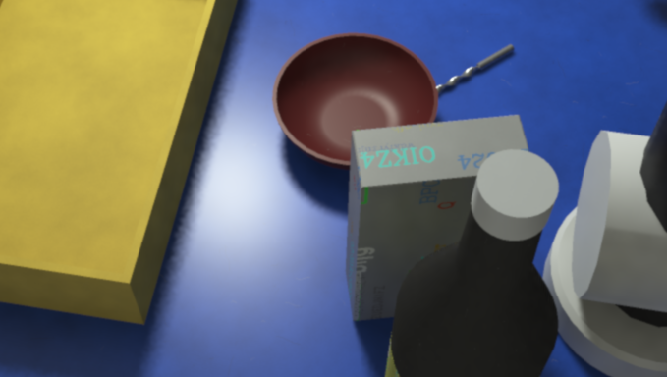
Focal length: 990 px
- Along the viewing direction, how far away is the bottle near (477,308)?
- 41.9 cm.
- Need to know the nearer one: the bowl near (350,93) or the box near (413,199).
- The box.
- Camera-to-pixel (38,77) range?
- 77.1 cm.
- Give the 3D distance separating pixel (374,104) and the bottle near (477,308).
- 35.9 cm.
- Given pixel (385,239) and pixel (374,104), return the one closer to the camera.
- Pixel (385,239).
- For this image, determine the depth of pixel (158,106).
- 75.6 cm.
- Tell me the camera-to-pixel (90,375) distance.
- 64.3 cm.
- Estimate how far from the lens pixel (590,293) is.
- 58.3 cm.
